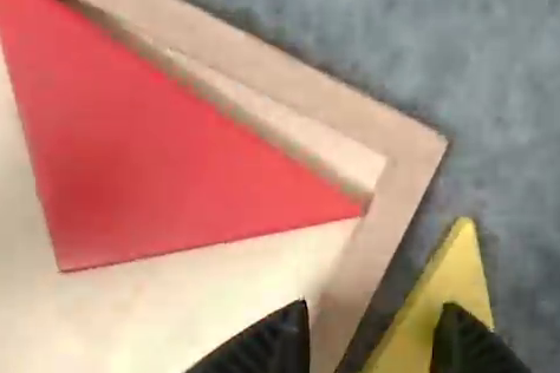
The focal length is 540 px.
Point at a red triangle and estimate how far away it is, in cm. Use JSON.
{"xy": [162, 174], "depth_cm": 12.0}
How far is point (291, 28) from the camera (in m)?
0.125
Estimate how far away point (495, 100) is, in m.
0.127
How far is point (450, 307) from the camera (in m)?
0.123
